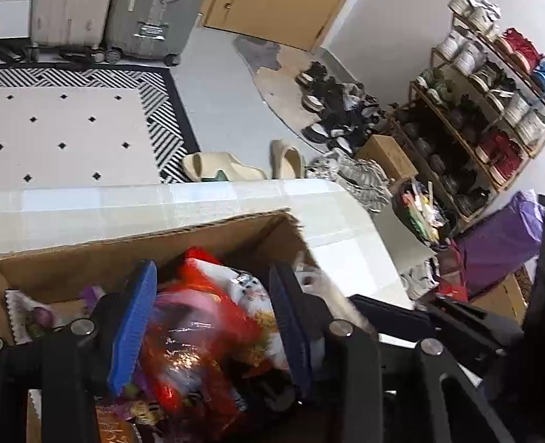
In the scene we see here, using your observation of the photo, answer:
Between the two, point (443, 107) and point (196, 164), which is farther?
point (443, 107)

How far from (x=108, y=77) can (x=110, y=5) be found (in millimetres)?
360

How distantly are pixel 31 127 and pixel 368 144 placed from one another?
5.616ft

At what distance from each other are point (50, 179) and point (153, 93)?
2.177 feet

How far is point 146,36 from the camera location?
1.252 m

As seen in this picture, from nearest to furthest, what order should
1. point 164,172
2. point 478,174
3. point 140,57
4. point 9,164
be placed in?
point 9,164 → point 164,172 → point 140,57 → point 478,174

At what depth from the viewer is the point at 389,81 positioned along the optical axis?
7.235 ft

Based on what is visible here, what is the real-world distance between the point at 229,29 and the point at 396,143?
1.443 m

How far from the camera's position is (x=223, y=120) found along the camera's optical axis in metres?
1.401

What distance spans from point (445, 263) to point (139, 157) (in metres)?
1.558

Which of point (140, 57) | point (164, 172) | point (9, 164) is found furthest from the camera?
point (140, 57)

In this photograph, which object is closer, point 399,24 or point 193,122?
point 193,122

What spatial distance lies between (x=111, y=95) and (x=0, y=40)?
719 mm

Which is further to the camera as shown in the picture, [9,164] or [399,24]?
[399,24]

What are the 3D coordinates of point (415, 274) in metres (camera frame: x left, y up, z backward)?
(-0.711, -0.270, -1.433)

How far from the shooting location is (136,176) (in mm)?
991

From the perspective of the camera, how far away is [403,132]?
1.902m

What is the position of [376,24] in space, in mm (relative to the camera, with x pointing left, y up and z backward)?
(-948, 1589, -2182)

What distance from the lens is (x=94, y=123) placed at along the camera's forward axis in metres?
1.010

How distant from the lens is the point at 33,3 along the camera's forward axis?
81.7cm

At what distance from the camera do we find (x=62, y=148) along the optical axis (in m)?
0.889

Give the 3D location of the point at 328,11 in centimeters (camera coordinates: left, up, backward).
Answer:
(-55.9, 174.5, -222.8)

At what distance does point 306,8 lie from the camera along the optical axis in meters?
2.119
